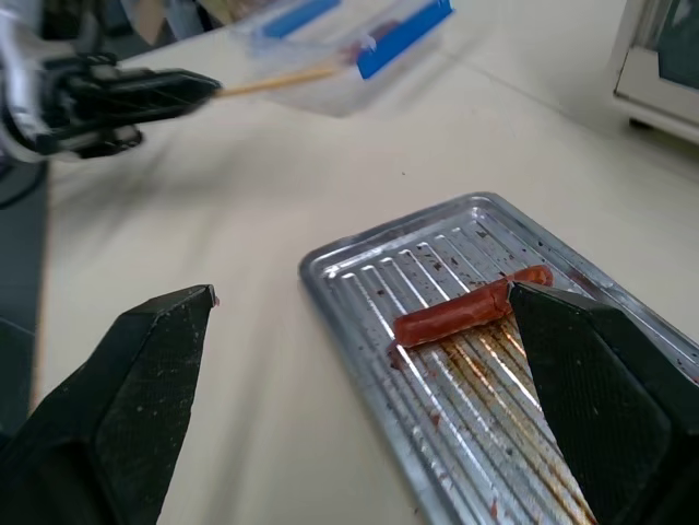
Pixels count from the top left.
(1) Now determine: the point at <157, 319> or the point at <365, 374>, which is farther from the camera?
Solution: point at <365, 374>
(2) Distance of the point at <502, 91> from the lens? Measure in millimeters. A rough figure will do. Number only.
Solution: 427
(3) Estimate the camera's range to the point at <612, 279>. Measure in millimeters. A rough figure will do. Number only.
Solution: 233
